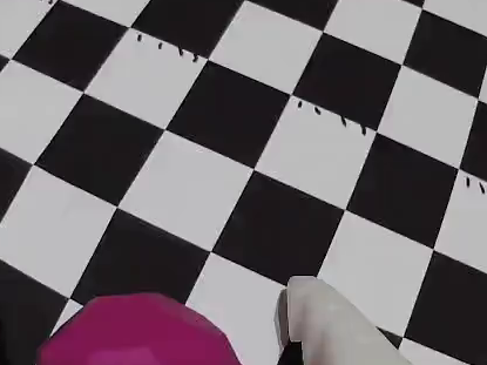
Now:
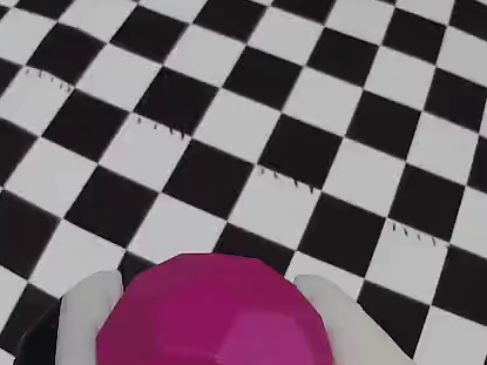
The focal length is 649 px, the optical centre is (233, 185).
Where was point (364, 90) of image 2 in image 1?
[423, 11]
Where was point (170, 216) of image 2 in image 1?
[178, 162]
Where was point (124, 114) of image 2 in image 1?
[121, 30]
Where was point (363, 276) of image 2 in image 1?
[431, 246]
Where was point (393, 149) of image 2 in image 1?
[463, 83]
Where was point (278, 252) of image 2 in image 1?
[322, 213]
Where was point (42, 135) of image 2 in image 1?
[14, 57]
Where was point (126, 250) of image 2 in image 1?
[116, 208]
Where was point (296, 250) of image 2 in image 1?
[345, 210]
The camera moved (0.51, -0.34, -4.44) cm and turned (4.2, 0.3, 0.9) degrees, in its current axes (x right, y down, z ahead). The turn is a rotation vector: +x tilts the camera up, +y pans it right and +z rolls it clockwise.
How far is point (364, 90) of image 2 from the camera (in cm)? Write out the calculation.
In image 1: (423, 11)
Lens distortion: too large to triangulate
Estimated depth ~ 19.5 cm
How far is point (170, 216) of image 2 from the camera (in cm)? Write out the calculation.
In image 1: (178, 162)
Lens distortion: small
With the camera's turn undone = (178, 162) rotated by (-4.2, -0.3, -0.9) degrees = (175, 210)
Parallax in y = 210 - 216 = -6 px, too small to triangulate
Estimated depth ~ 17.3 cm
